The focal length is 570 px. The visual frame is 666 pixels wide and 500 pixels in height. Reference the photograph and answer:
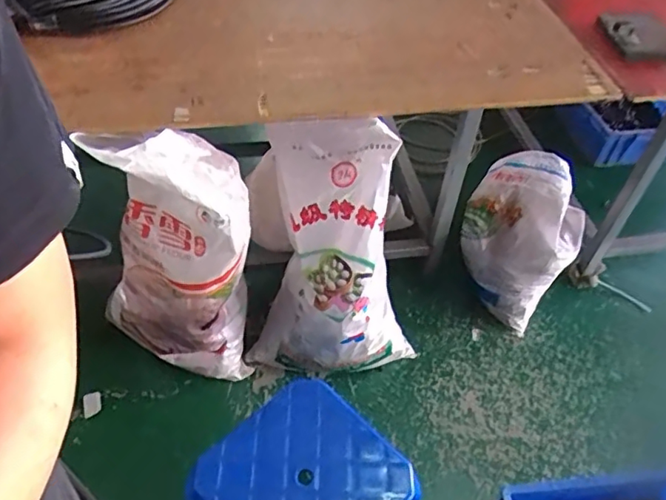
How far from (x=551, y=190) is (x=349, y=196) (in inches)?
33.95

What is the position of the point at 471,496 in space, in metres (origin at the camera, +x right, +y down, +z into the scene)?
(0.340, 0.608, 1.400)

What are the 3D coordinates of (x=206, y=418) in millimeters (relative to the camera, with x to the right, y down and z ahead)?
(-330, 440, 1486)

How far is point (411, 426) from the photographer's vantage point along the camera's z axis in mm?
1505

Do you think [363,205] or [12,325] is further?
[363,205]

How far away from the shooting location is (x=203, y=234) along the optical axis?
1178 millimetres

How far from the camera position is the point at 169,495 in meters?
1.41

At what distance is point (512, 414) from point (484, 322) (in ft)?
0.98

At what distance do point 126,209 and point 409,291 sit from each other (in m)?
0.94

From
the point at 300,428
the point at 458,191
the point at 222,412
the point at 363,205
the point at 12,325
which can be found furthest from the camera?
the point at 458,191

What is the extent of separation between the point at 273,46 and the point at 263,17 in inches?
6.98

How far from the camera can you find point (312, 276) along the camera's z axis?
1368mm

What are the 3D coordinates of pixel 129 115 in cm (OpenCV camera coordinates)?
(-42.8, -28.3, 119.7)

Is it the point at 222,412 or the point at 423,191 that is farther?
the point at 423,191

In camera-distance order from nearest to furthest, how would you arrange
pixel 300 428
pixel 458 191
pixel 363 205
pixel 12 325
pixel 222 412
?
pixel 12 325 < pixel 300 428 < pixel 363 205 < pixel 222 412 < pixel 458 191

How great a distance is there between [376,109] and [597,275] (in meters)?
1.10

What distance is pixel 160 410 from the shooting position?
1499mm

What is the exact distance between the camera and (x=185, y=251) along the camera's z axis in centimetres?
121.8

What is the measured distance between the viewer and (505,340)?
172.9 cm

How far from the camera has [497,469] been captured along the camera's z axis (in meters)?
1.44

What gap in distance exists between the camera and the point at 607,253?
5.925ft

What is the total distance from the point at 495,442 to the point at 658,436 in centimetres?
42.0

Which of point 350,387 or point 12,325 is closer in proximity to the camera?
point 12,325
